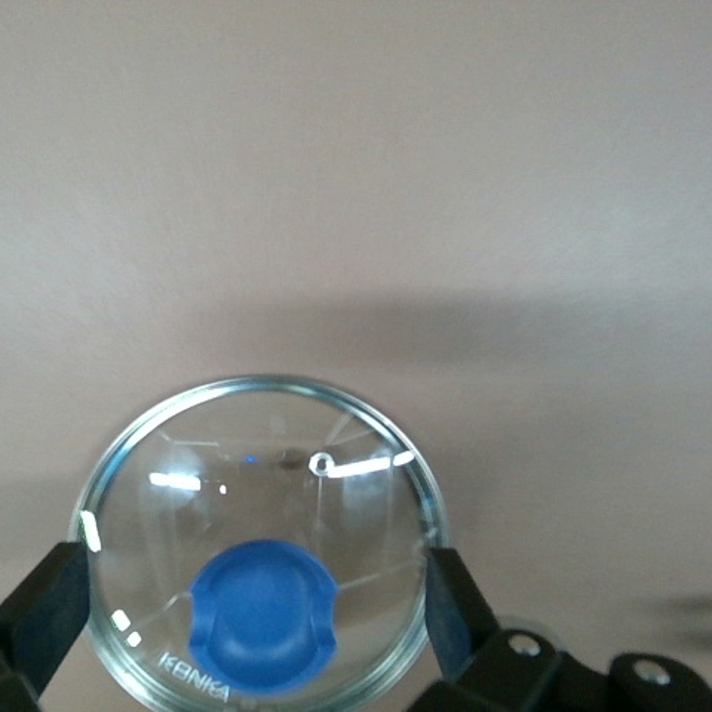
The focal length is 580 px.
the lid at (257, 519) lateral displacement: left 0.007 meters
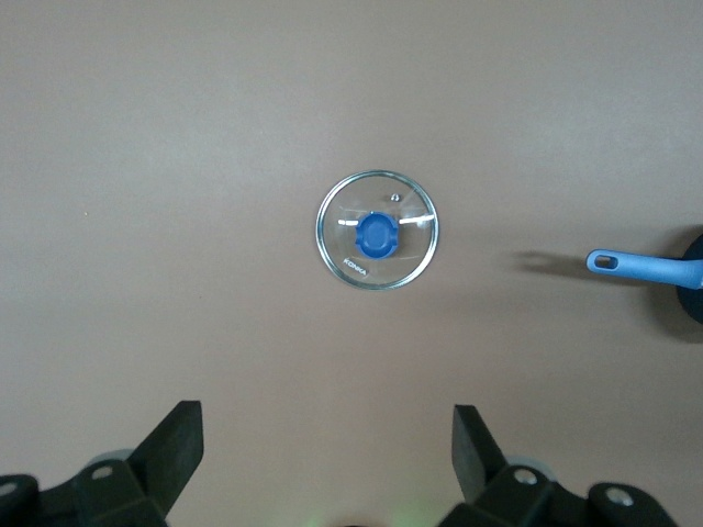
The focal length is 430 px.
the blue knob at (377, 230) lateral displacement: right 0.039 meters
